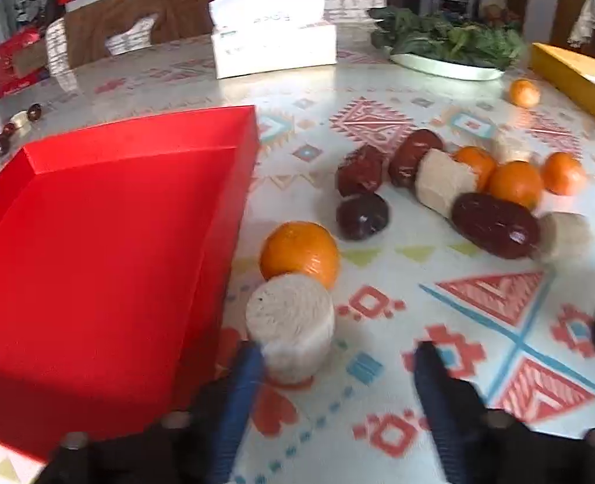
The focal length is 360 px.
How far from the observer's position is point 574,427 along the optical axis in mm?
105

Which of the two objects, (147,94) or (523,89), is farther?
(147,94)

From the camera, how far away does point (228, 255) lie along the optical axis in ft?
0.586

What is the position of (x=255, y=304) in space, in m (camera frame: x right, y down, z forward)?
(-0.016, 0.023, 0.131)

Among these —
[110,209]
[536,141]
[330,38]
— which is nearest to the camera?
[110,209]

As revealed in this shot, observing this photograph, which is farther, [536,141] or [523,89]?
[523,89]

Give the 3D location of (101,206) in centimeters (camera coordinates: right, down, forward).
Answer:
(-14.1, -2.6, 22.8)

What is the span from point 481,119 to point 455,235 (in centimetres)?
17.5

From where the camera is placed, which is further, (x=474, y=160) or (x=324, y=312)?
(x=474, y=160)

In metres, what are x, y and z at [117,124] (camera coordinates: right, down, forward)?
(-0.143, -0.092, 0.247)

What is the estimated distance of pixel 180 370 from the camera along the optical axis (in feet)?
0.362

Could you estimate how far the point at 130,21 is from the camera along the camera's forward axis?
2.327 feet

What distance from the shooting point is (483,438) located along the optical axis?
65 millimetres

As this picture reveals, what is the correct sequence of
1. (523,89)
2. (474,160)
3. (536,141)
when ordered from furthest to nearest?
(523,89)
(536,141)
(474,160)

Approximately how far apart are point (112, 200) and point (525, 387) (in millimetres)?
273

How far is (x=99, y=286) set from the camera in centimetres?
17.9

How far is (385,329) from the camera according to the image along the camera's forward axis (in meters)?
0.153

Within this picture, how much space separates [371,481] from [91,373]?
13.2 cm

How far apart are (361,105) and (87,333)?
11.16 inches

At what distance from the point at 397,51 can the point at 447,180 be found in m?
0.269

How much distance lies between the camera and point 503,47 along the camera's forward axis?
1.183 ft

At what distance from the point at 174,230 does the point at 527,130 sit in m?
0.317

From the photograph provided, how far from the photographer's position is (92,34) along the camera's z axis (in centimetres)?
70.4
